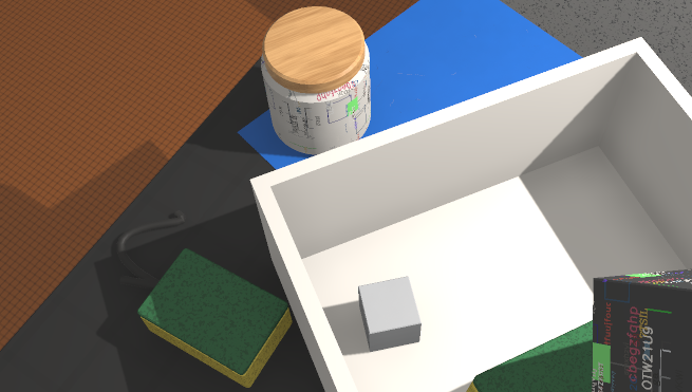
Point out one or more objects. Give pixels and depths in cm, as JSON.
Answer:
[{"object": "jar", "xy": [317, 79], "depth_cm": 59.7}, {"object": "sponge", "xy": [217, 316], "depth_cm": 56.8}, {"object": "block", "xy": [389, 314], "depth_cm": 55.8}]

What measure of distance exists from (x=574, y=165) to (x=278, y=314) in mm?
278

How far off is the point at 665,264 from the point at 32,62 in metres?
1.42

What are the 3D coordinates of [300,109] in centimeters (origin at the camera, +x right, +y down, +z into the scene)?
(-3.6, -6.8, 62.0)

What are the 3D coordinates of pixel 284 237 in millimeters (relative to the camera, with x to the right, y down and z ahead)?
(-39, 26, 503)

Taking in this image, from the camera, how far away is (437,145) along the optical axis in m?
0.56

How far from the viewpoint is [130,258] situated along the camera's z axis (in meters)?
0.64

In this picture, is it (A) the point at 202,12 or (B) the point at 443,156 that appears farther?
(A) the point at 202,12

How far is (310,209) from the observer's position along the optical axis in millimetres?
568

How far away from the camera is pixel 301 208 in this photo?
0.56 meters

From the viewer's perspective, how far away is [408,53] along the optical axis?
2.409 ft

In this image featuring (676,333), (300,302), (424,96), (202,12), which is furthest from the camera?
(202,12)

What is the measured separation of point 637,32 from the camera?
3.326 feet

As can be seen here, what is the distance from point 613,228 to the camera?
24.72 inches

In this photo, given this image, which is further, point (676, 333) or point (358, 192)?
point (358, 192)

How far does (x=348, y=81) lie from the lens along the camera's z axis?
2.004 ft

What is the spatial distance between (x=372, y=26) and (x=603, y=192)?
3.555 ft

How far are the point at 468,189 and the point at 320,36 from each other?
0.17 m
